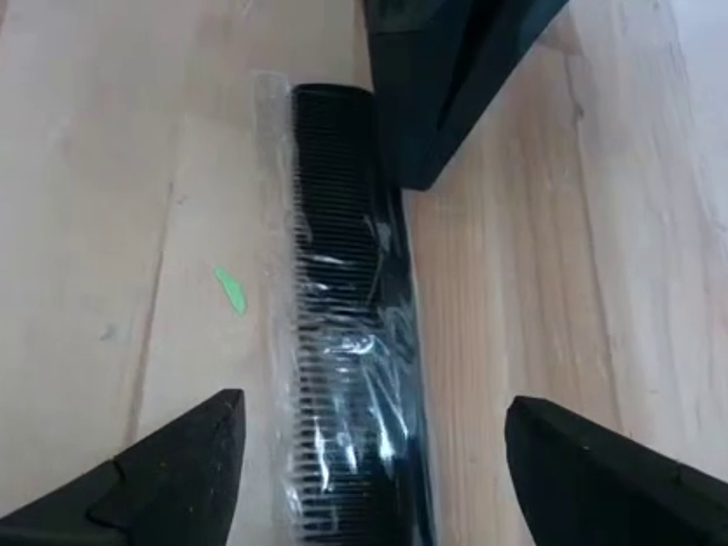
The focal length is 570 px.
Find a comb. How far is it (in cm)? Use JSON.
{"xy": [362, 470], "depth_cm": 12.4}
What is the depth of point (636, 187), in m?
0.181
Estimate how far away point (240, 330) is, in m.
0.126
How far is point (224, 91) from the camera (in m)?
0.145
